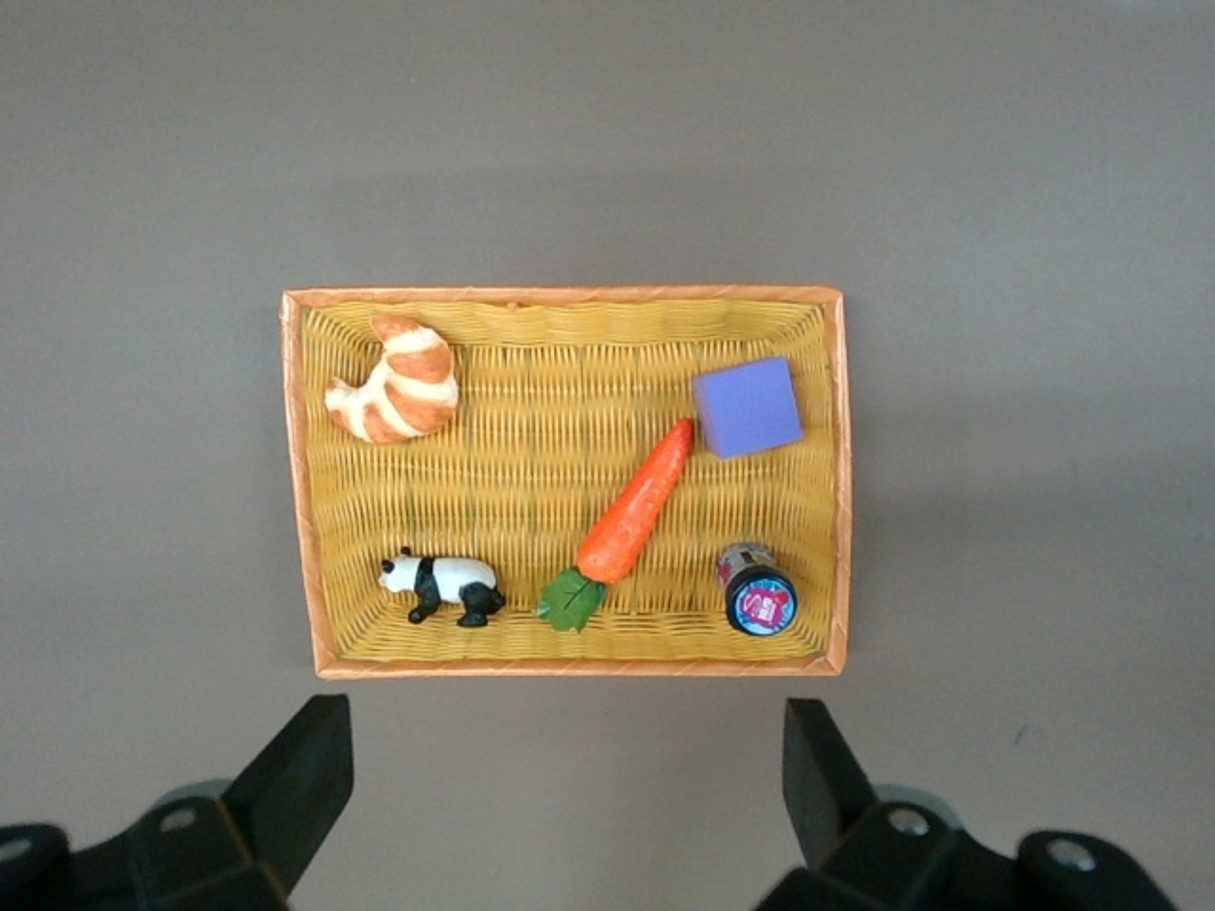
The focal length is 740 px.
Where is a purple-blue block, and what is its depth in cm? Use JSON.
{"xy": [745, 403], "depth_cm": 51.5}
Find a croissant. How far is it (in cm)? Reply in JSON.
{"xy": [407, 399], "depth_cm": 53.0}
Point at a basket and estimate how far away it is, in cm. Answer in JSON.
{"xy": [576, 374], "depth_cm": 57.8}
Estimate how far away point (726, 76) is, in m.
0.555
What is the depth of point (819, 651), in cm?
54.7
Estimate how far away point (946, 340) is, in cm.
57.8
